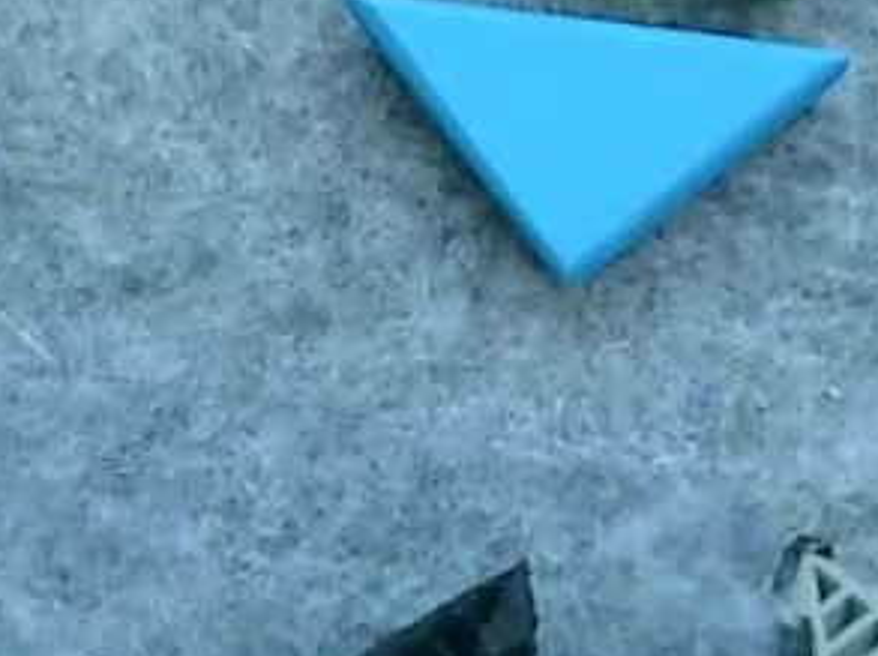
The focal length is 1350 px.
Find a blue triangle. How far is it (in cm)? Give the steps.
Position in the image: (591, 118)
Edge pixels: (566, 280), (599, 19)
Size in the image = sqrt((599 - 566)**2 + (280 - 19)**2) = 263 px
Physical size ~ 2.4 cm
Distance = focal length * physical size / size in the image = 1350 * 2.4 / 263 = 12.3 cm
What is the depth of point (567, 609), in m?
0.13
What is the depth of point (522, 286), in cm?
12.9
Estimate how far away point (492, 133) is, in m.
0.12
